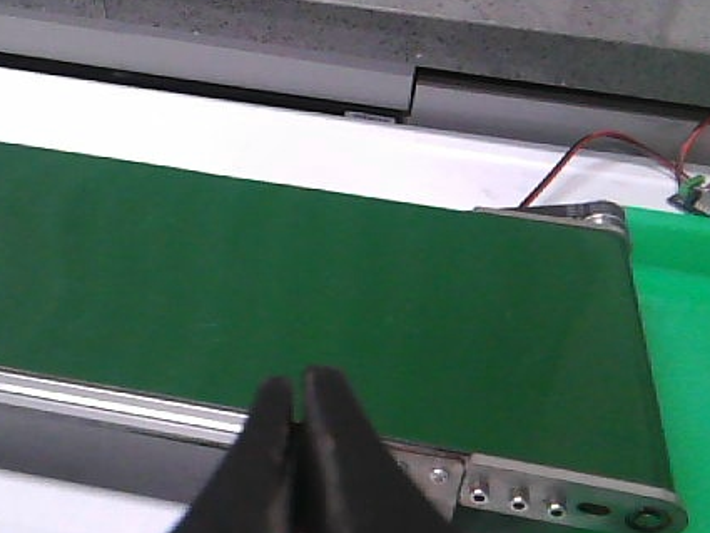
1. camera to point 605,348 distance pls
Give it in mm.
Estimated at 372 mm.
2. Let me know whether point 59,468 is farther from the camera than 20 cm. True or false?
true
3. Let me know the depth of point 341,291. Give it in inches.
I'd estimate 15.0 in.
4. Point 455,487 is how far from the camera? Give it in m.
It's 0.330 m away.
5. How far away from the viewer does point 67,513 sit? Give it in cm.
Roughly 36.4 cm.
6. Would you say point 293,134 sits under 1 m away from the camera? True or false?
true
